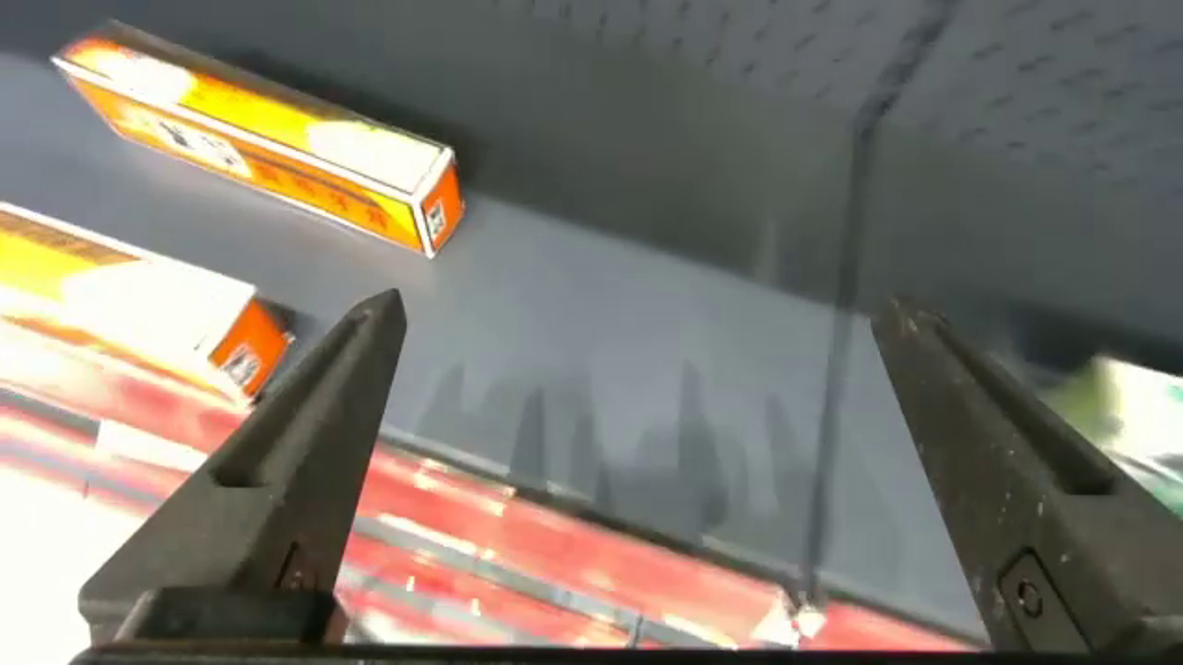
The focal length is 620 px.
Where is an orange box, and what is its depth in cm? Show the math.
Location: (329, 159)
Edges: (54, 57), (461, 210)
Size in pixels = √((461 - 54)² + (210 - 57)²) = 435 px
Actual size ≈ 20.1 cm
Distance from the camera = focal length × actual size / size in pixels = 620 × 20.1 / 435 = 28.6 cm
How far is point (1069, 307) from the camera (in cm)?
33.1
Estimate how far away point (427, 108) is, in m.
0.36
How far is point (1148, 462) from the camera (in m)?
0.24
